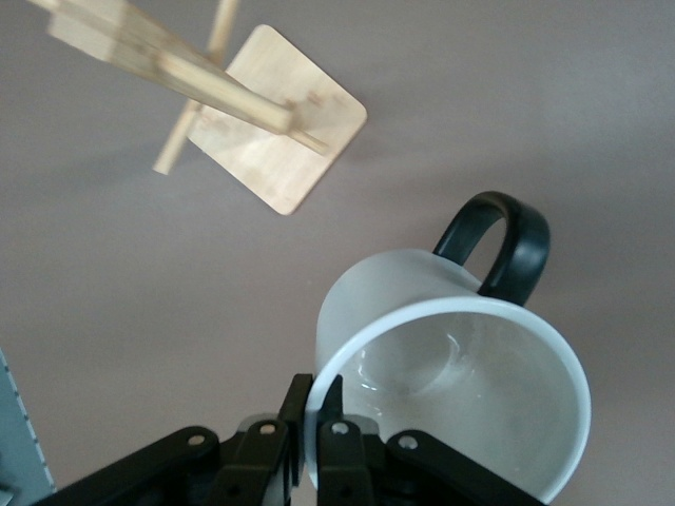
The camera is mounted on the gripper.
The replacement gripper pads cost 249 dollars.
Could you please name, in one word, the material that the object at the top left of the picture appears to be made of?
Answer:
Wood
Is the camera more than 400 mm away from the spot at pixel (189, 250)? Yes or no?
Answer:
Yes.
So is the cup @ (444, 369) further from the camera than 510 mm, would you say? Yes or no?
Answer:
No.
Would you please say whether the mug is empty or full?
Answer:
It looks empty.
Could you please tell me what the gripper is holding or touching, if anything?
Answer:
The gripper is holding the rim of a white mug with a black handle.
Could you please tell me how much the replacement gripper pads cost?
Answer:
The replacement gripper pads cost 249 dollars.
